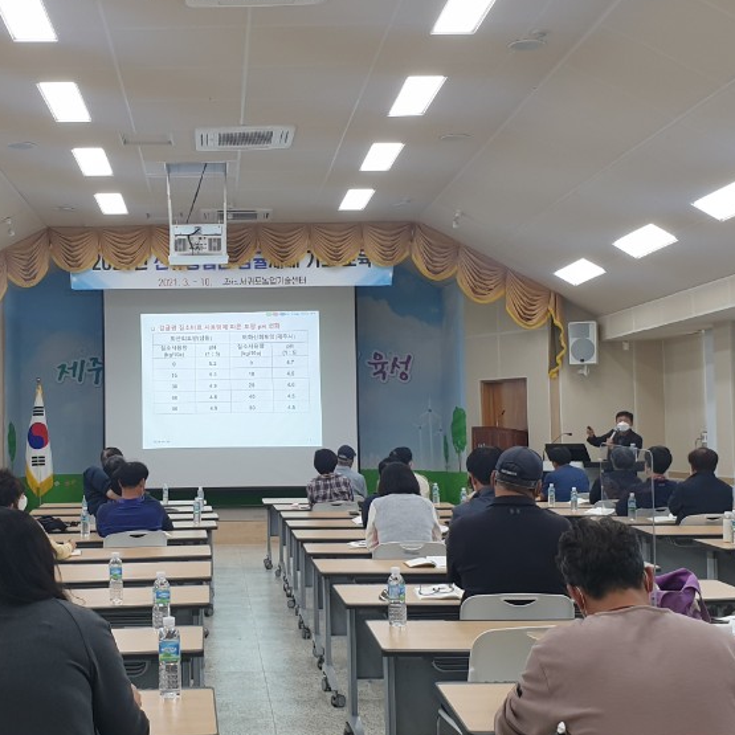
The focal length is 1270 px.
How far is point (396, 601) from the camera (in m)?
4.767
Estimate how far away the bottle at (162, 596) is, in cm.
483.8
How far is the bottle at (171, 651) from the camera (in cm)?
356.1
